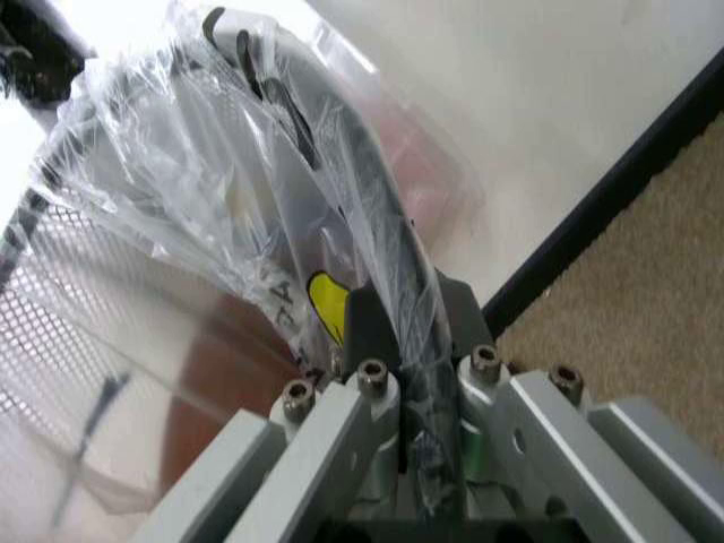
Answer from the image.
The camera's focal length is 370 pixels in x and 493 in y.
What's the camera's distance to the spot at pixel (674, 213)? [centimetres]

40.2 cm

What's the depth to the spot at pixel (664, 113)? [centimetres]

39.6 cm

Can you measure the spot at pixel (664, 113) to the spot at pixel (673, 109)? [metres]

0.008 m

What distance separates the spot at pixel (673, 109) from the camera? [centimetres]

39.3 cm

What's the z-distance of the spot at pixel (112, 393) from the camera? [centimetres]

19.2 cm

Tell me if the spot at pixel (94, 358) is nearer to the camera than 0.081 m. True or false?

false

